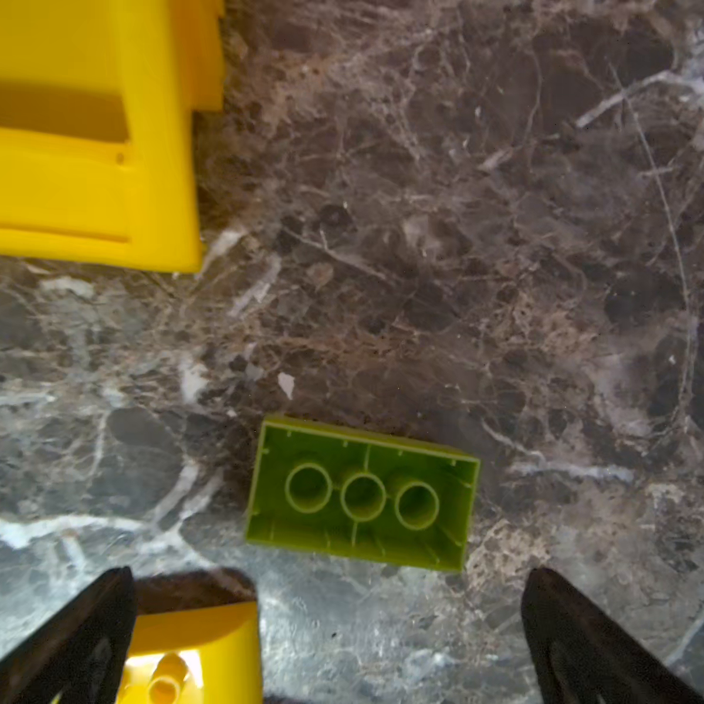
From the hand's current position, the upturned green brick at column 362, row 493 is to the right.
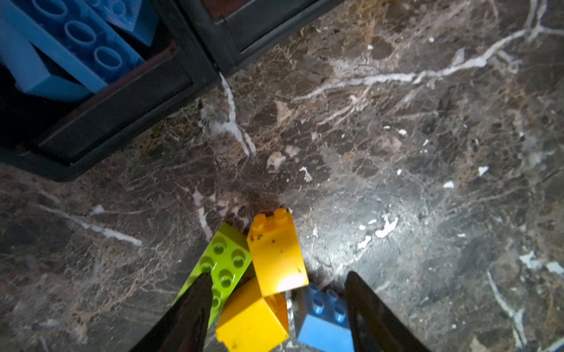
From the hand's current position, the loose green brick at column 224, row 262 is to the left.
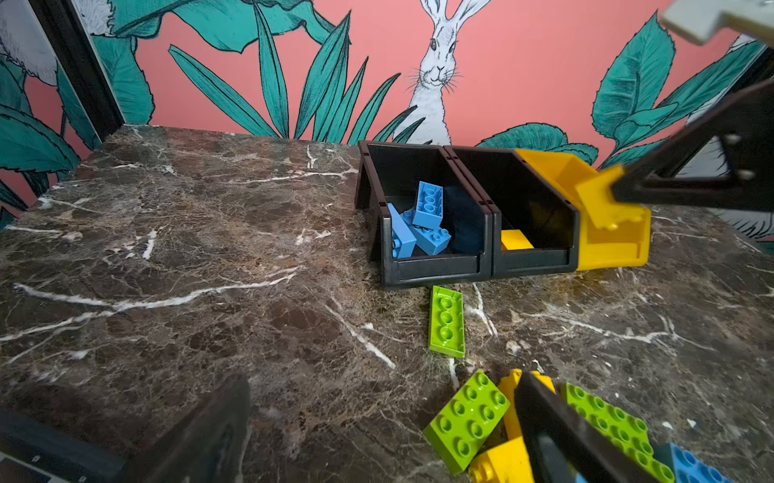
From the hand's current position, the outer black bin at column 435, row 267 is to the right.
